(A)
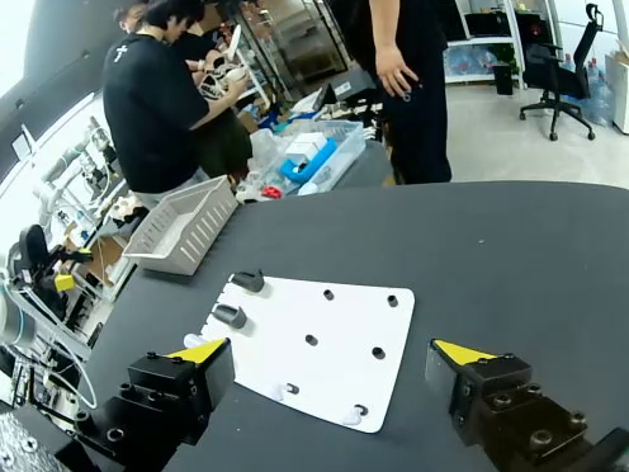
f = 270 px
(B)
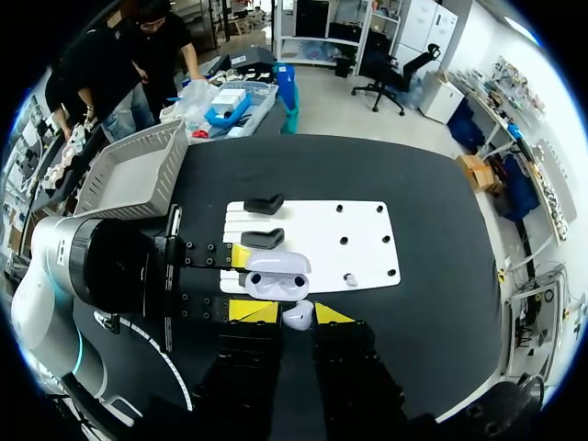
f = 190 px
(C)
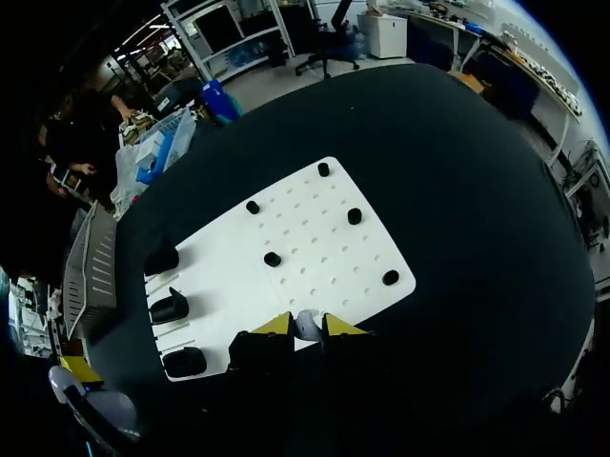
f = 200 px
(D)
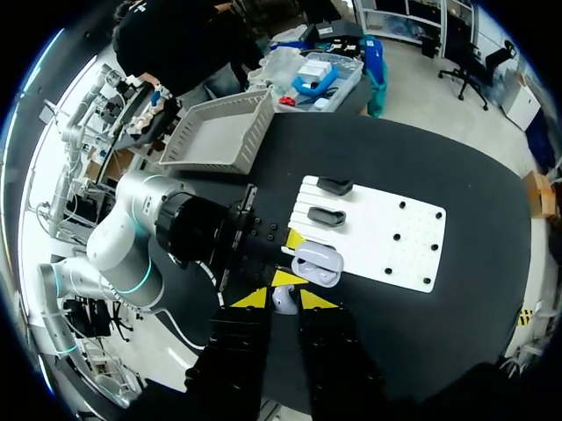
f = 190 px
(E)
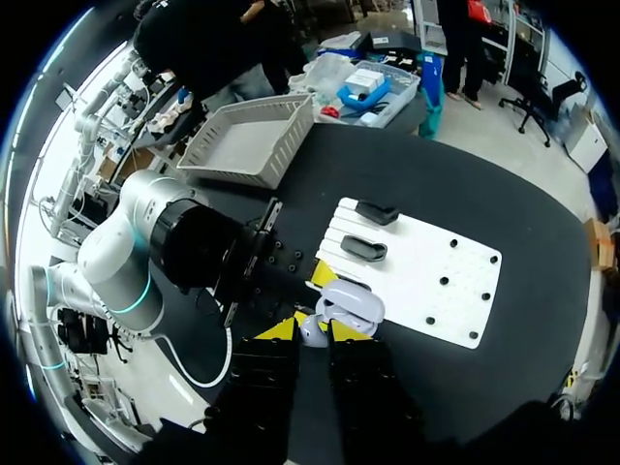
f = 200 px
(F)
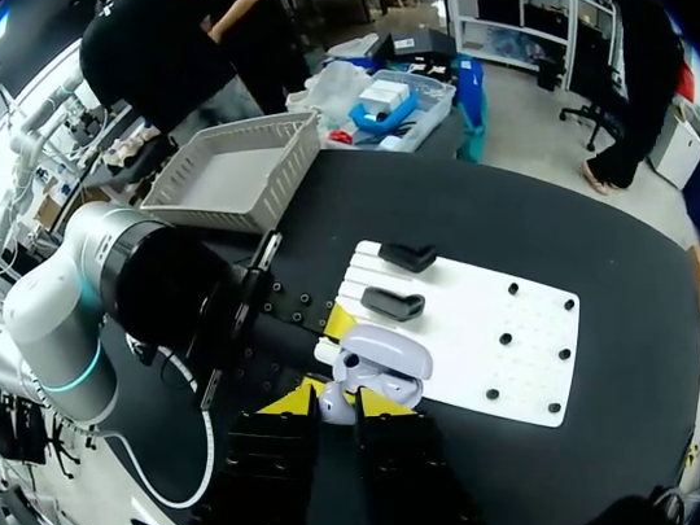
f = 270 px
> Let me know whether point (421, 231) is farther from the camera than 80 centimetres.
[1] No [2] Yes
[1]
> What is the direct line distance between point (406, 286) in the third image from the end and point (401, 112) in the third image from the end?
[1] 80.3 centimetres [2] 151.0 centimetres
[2]
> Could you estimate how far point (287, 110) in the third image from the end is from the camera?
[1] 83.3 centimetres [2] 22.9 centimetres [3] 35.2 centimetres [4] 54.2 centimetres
[4]
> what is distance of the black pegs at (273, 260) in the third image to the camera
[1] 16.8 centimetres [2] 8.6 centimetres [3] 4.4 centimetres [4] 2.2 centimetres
[1]
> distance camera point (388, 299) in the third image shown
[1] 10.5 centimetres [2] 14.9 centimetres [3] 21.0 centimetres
[2]
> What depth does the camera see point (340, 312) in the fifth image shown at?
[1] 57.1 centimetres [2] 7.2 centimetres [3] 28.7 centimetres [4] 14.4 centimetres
[4]
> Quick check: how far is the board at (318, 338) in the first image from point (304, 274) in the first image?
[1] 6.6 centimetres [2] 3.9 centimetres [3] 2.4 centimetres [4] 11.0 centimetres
[4]
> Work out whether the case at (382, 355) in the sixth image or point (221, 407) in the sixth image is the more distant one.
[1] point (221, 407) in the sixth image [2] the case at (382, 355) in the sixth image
[1]
